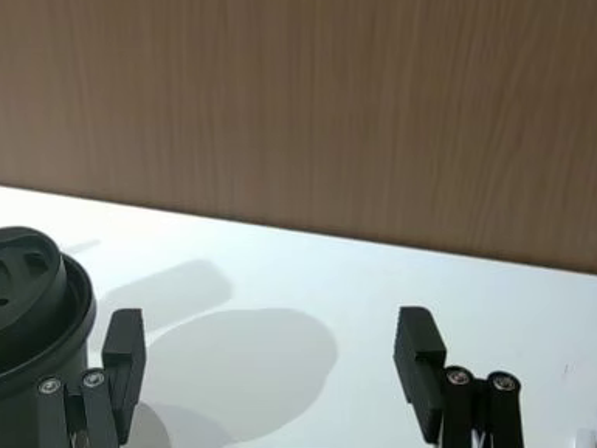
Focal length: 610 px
(1) Estimate the distance between the camera and point x=258, y=414. No need to be exact.
Solution: 12 inches or so.
(2) What distance separates point x=146, y=329 from the camera? No need to be exact.
Solution: I'd say 14 inches.
(3) Would you say point x=337, y=3 lies more than 8 inches from where the camera is? (Y/N)
Solution: Y
(4) I'd like the distance from the camera to point x=216, y=281. No need to be exact.
Solution: Depth: 16 inches.
